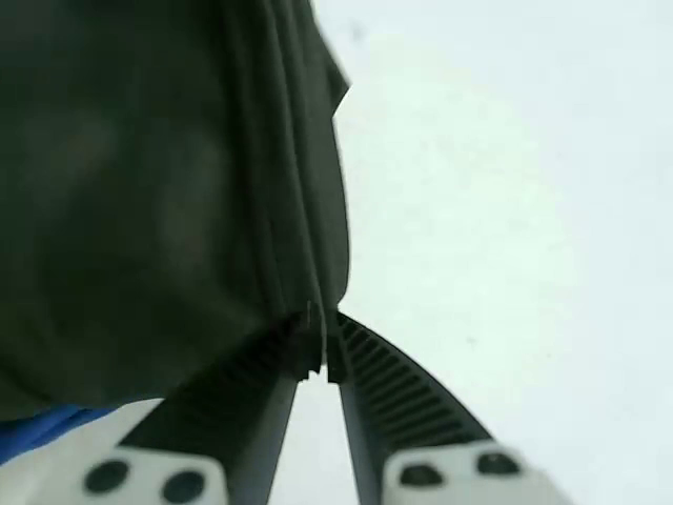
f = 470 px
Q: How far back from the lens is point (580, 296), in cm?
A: About 26.9 centimeters from the camera.
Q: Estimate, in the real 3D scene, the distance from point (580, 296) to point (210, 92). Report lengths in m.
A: It comes to 0.224 meters.
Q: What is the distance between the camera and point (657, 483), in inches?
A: About 10.9 inches from the camera.
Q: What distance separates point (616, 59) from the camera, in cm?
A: Depth: 27.9 centimeters.
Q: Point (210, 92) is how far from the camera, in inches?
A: About 6.0 inches from the camera.
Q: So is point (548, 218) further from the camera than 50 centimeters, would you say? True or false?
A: false
